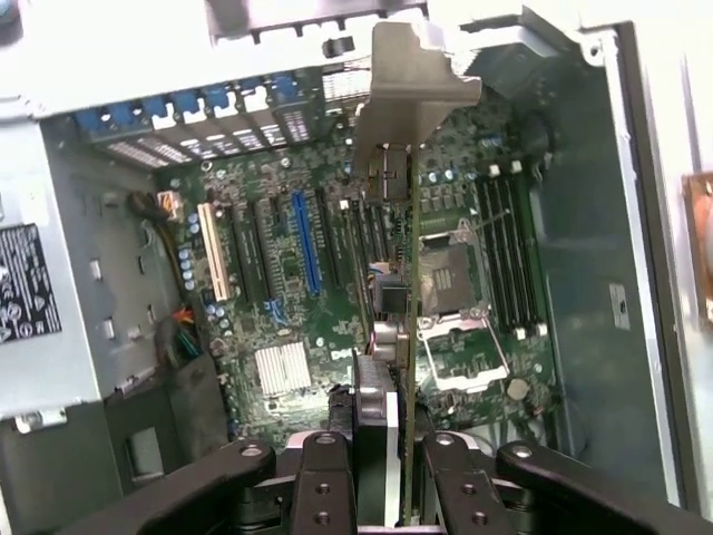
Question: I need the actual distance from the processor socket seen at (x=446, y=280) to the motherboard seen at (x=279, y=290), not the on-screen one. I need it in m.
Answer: 0.152 m

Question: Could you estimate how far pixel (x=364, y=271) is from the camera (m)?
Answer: 0.396 m

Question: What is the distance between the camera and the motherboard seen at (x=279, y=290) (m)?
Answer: 0.396 m

